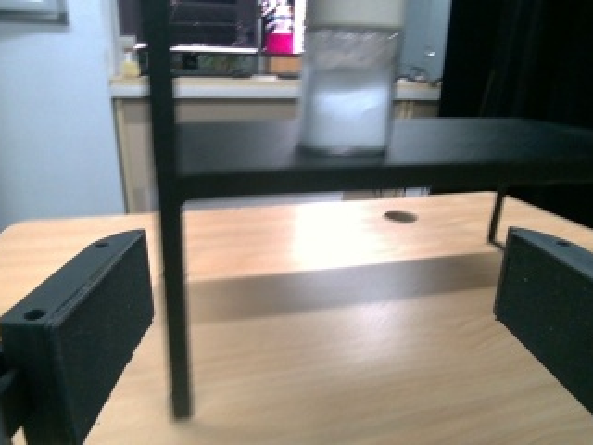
From the lens, pixel (449,128) is about 382 mm away.
From the lens, pixel (428,303) is about 400 mm away.
From the lens, pixel (469,19) is about 1439 mm away.
From the lens, the jar at (349,78) is about 243 mm away.
From the lens, pixel (88,180) is about 1495 mm away.
